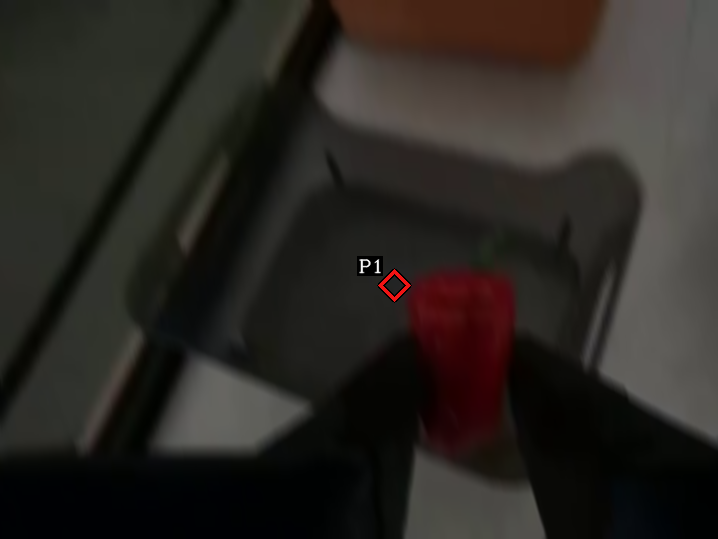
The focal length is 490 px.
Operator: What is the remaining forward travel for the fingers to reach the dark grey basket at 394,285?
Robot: Only counting the approach direction, the dark grey basket at 394,285 is forward of the fingertip plane by 17.5 centimeters.
